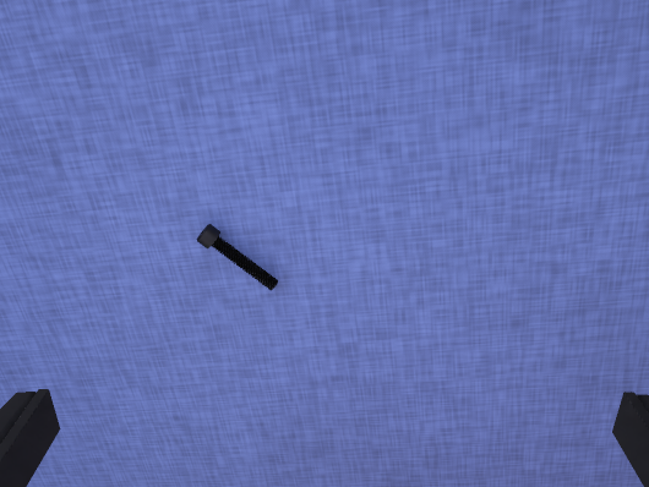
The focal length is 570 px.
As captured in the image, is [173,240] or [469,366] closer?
[173,240]

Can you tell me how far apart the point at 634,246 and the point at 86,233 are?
236 mm

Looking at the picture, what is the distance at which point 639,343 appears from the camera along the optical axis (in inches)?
10.26

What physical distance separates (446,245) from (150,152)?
129mm

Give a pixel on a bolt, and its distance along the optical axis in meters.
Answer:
(235, 256), 0.246 meters

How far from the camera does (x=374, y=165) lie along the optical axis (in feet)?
0.757

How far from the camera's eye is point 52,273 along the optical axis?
0.865 feet

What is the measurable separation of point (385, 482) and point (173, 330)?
0.143 meters

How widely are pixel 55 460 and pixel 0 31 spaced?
227 mm

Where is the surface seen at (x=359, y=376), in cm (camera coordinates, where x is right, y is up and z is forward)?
(1.7, -6.5, 27.9)

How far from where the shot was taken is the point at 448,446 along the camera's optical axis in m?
0.296

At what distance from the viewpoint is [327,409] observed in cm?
29.0

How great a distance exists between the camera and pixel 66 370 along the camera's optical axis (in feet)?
0.949

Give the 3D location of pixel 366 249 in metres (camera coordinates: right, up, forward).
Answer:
(0.018, -0.002, 0.248)

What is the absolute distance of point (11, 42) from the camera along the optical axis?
21.8 centimetres

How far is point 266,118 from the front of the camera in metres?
0.225
